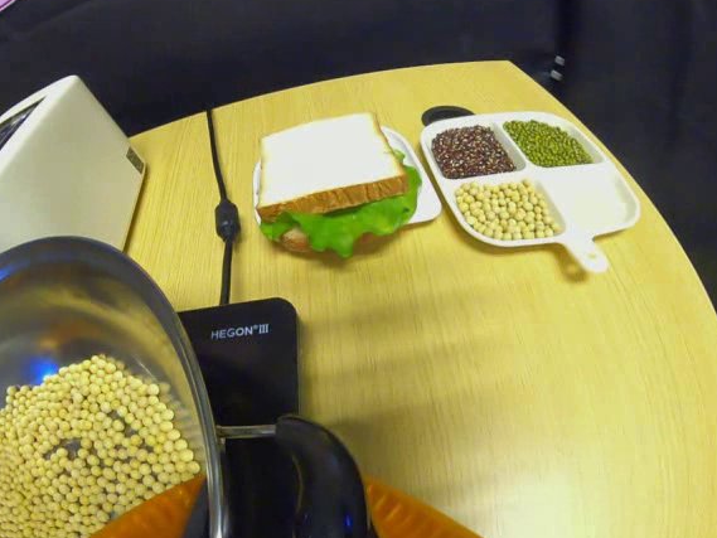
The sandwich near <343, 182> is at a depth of 0.26m.
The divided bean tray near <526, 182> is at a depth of 0.28m.
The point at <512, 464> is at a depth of 0.18m.
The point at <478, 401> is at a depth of 0.21m.
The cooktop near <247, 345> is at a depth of 0.20m.
